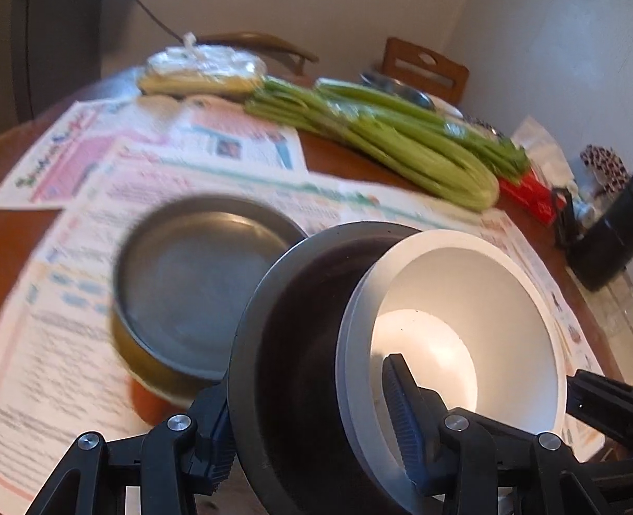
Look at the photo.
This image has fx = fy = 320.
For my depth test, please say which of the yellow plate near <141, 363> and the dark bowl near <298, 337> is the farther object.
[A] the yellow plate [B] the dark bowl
A
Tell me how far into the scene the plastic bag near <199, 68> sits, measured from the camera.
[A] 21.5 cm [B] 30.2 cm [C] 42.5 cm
C
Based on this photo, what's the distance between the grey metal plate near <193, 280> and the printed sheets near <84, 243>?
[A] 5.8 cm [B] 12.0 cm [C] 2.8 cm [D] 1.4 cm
B
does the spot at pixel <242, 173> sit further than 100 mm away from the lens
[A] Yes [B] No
A
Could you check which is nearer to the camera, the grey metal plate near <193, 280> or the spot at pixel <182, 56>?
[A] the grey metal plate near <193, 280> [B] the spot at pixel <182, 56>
A
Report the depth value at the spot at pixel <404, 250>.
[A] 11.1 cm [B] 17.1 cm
A
